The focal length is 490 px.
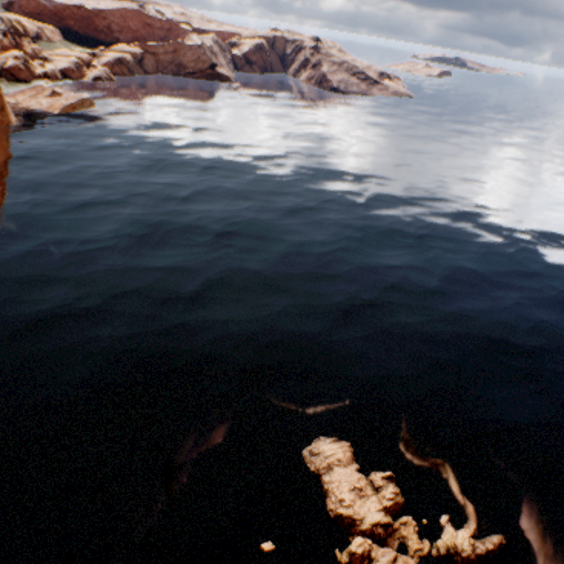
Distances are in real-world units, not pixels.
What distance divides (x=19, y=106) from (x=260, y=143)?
35.8 metres

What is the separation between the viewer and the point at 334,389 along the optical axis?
92.6 ft

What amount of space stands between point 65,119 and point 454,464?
73604 mm

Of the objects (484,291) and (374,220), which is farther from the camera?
(374,220)

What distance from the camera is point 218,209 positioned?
5146cm

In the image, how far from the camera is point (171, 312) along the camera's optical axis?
34149 mm

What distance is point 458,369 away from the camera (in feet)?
101

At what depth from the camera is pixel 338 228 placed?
164ft

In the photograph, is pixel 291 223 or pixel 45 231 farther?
pixel 291 223

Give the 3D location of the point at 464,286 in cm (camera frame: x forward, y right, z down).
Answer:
(4115, 1590, 38)

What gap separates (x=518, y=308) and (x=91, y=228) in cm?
3679

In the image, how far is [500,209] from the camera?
60543 millimetres

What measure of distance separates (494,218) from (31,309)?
48.6 m

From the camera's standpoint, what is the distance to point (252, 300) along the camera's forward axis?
3641 centimetres

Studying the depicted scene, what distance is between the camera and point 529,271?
45081 millimetres

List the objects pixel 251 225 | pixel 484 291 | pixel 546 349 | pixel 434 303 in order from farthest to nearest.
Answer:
pixel 251 225 > pixel 484 291 > pixel 434 303 > pixel 546 349

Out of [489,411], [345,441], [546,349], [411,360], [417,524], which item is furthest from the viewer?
[546,349]

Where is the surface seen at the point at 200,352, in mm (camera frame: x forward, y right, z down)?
(30484, -4835, 4351)

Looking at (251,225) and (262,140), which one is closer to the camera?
(251,225)

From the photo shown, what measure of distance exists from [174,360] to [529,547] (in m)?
21.0

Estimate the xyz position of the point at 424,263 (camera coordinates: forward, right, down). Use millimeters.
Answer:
(44540, 13310, -1708)

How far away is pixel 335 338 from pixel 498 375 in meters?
11.0

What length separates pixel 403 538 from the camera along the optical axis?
65.0 feet
